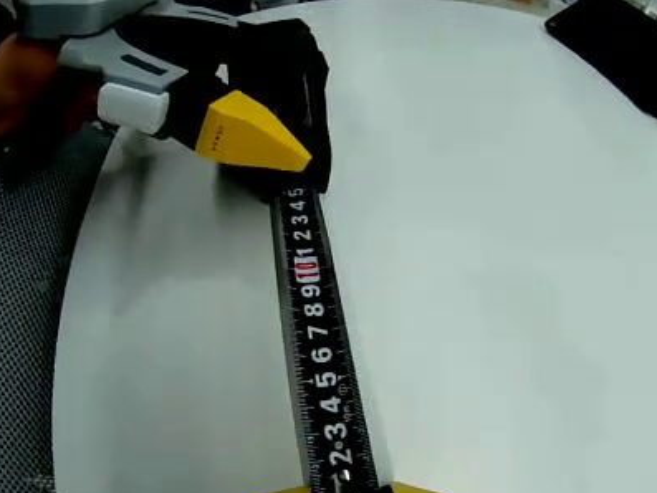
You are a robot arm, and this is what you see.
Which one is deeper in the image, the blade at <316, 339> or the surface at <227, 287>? the surface at <227, 287>
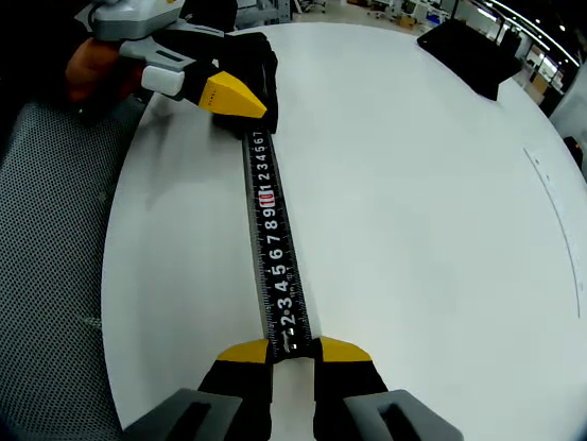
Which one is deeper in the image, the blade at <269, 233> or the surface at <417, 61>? the surface at <417, 61>
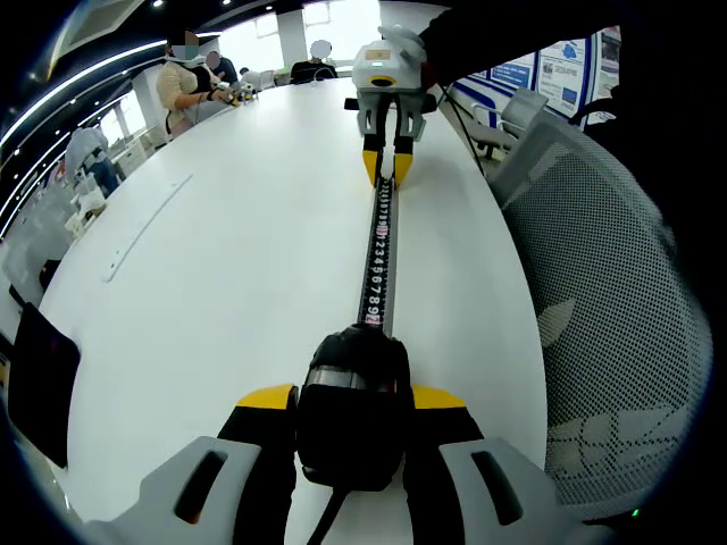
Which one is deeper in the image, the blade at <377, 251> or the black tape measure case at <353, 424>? the blade
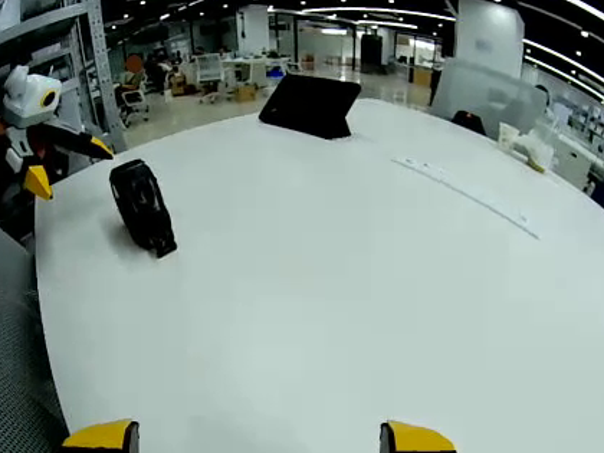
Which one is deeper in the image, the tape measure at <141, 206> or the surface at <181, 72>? the surface at <181, 72>
